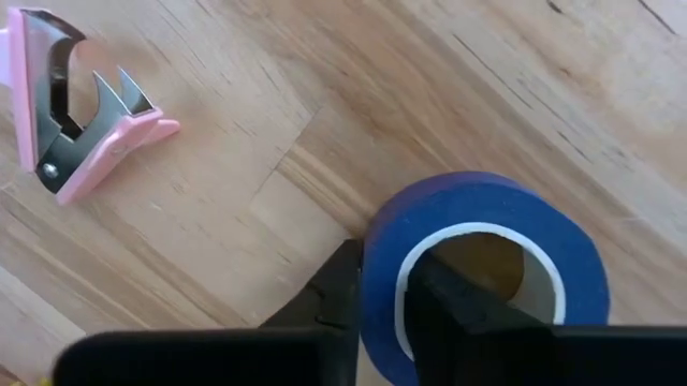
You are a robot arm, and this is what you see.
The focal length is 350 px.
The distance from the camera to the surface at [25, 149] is 11 cm.
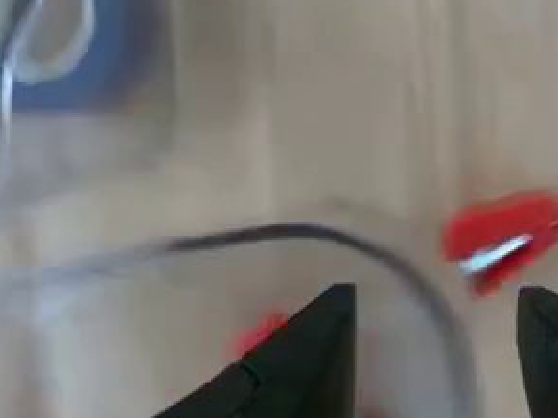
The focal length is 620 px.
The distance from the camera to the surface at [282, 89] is 21 cm.
